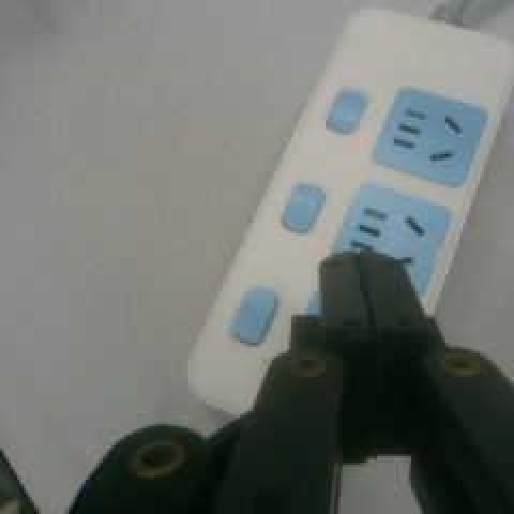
- To touch the blue switch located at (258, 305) and then the power strip, should the gripper travel to the left or right?
- right
- Pulling the power strip toward the side edge of the photo it's farthest from: right or left?
- left
- If you crop this photo from the bottom edge upward, is the power strip the last of the two to be cut away, compared with the blue switch?
- yes
- Reading the photo row by row from the top, which of the power strip or the blue switch would you reach first?
- the power strip
